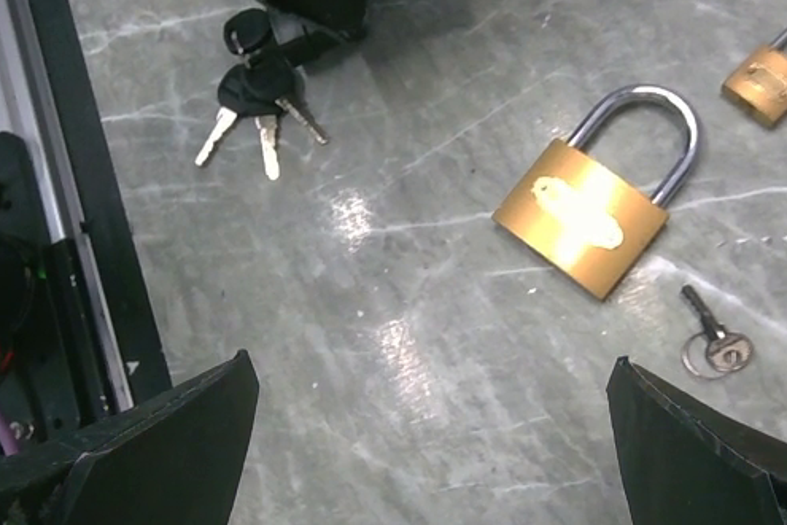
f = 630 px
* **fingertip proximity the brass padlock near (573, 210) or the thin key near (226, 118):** The brass padlock
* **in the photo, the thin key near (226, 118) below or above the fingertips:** Above
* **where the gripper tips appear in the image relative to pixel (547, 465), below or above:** Above
